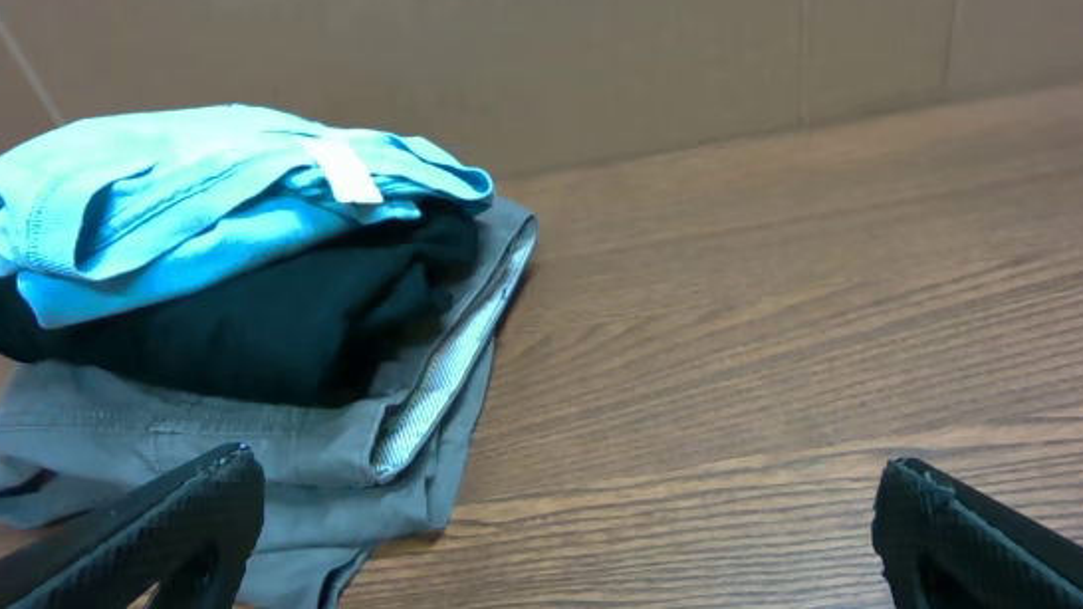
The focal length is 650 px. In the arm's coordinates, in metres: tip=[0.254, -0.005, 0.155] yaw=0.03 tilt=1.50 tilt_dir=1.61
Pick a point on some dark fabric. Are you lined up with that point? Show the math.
Dark fabric: pixel (278, 338)
Going straight down, the gripper lands: below the picture
Gap right in the picture ≈ -0.131 m
Gap up in the picture ≈ 0.143 m
Picture right, in the arm's axes = (cos(yaw), sin(yaw)) = (cos(0.03), sin(0.03)) = (1.000, 0.030)
Picture up, in the arm's axes = (-sin(yaw), cos(yaw)) = (-0.030, 1.000)
Move = gap right · picture right + gap up · picture up = -0.131 · (1.000, 0.030) + 0.143 · (-0.030, 1.000) = (-0.135, 0.139) m
Goal = tip + move = (0.254, -0.005) + (-0.135, 0.139) = (0.119, 0.134) m
Length of the move = √((-0.135)² + 0.139²) = 0.194 m
Lined up (within 0.02 m)? 0.194 ≥ 0.02, so no
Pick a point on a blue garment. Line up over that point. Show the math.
Blue garment: pixel (141, 203)
Going straight down, the gripper lands: below the picture
Gap right in the picture ≈ -0.179 m
Gap up in the picture ≈ 0.169 m
Picture right, in the arm's axes = (cos(yaw), sin(yaw)) = (cos(0.03), sin(0.03)) = (1.000, 0.030)
Picture up, in the arm's axes = (-sin(yaw), cos(yaw)) = (-0.030, 1.000)
Move = gap right · picture right + gap up · picture up = -0.179 · (1.000, 0.030) + 0.169 · (-0.030, 1.000) = (-0.184, 0.164) m
Goal = tip + move = (0.254, -0.005) + (-0.184, 0.164) = (0.070, 0.159) m
Length of the move = √((-0.184)² + 0.164²) = 0.246 m
Already lined up (within 0.02 m)? 0.246 ≥ 0.02, so no
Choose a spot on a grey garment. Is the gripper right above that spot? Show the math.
Grey garment: pixel (88, 431)
Going straight down, the gripper lands: below the picture
Gap right in the picture ≈ -0.236 m
Gap up in the picture ≈ 0.142 m
Picture right, in the arm's axes = (cos(yaw), sin(yaw)) = (cos(0.03), sin(0.03)) = (1.000, 0.030)
Picture up, in the arm's axes = (-sin(yaw), cos(yaw)) = (-0.030, 1.000)
Move = gap right · picture right + gap up · picture up = -0.236 · (1.000, 0.030) + 0.142 · (-0.030, 1.000) = (-0.240, 0.135) m
Goal = tip + move = (0.254, -0.005) + (-0.240, 0.135) = (0.014, 0.130) m
Length of the move = √((-0.240)² + 0.135²) = 0.275 m
Lined up (within 0.02 m)? 0.275 ≥ 0.02, so no
